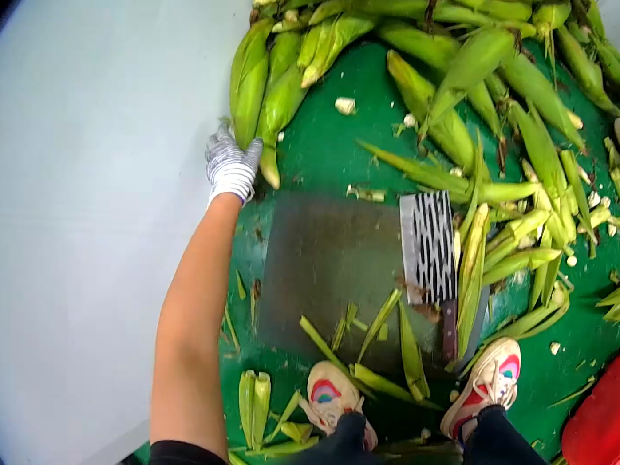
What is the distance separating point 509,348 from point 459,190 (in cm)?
32.2

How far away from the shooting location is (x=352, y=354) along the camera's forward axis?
1.565ft

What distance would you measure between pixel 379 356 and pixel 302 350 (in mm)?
155

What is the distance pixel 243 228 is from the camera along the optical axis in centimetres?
56.8

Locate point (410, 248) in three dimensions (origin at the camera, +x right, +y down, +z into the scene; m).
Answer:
(0.174, 0.028, 0.455)

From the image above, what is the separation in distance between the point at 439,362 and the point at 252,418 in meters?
0.437

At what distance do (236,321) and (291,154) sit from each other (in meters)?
0.370

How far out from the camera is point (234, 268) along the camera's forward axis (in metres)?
0.565

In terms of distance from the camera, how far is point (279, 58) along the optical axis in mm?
515

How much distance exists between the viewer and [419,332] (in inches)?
17.54

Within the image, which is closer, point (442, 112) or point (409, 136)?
point (442, 112)

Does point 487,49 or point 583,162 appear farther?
point 583,162

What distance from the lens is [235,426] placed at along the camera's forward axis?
54.8cm

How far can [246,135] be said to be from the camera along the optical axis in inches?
18.97

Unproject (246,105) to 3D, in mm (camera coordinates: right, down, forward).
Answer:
(-127, -234, 464)

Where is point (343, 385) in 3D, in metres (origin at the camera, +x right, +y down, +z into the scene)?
(0.053, 0.288, 0.456)

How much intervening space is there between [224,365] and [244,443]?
0.774 ft

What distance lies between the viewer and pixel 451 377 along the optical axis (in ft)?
1.432

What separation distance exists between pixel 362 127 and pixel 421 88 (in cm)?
14.5

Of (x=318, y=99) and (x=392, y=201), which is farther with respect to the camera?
(x=318, y=99)

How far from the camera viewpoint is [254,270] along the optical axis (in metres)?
0.550
